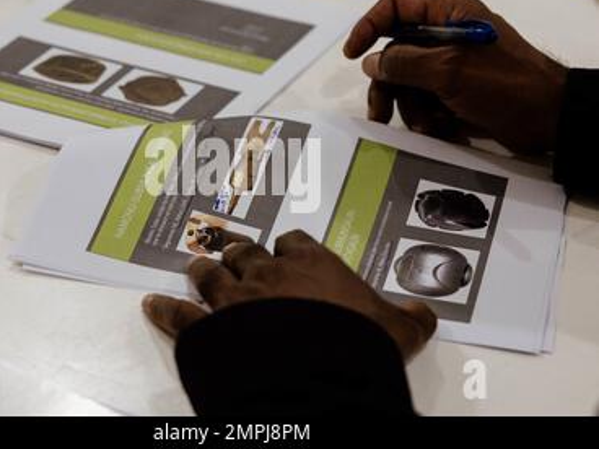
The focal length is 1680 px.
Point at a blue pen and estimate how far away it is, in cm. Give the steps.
Pixel: (448, 33)
Edge pixels: (393, 34), (495, 31)
Apparent span = sqrt((495 - 393)^2 + (34 - 31)^2) = 102 px
Real span: about 5.9 cm
Depth = focal length * real span / apparent span = 1680 * 5.9 / 102 = 97.2 cm
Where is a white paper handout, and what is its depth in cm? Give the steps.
Pixel: (326, 196)
Edge pixels: (48, 186), (560, 239)
Apparent span = sqrt((560 - 48)^2 + (239 - 186)^2) = 515 px
Real span: about 28.8 cm
Depth = focal length * real span / apparent span = 1680 * 28.8 / 515 = 93.9 cm
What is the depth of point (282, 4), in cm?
115.0
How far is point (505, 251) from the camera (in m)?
0.916
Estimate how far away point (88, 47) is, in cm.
108.9
